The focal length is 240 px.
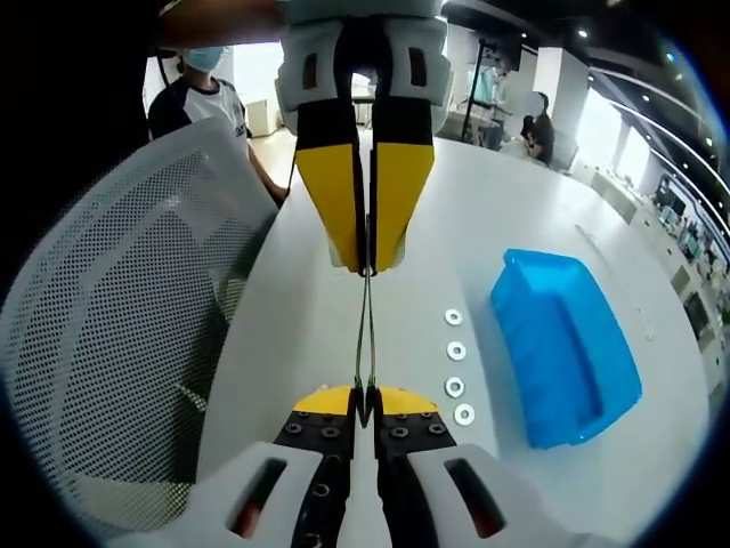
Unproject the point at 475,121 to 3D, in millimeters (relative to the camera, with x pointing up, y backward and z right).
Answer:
(1423, -1686, 974)

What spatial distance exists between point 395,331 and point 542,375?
119mm

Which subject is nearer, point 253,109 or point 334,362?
point 334,362

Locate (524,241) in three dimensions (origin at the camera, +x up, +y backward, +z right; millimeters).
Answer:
(54, -290, 224)

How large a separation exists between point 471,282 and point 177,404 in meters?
0.291

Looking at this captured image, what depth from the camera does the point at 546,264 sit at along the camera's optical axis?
0.617 ft

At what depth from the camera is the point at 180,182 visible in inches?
6.58

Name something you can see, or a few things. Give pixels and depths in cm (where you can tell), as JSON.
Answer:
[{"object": "washers", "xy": [456, 352], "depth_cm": 17.3}, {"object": "white mesh chair", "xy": [115, 320]}]

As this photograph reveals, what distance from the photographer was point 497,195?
387mm

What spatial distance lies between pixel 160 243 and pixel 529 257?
0.324 meters

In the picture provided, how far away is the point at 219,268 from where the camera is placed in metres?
0.211

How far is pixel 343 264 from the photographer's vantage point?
8.5 centimetres

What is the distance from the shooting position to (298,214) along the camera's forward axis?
29.3 cm

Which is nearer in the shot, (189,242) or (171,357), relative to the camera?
(171,357)

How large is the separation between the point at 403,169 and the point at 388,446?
0.295ft

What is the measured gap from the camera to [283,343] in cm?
17.1

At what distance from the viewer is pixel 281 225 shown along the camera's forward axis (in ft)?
0.899

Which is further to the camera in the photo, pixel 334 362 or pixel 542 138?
pixel 542 138
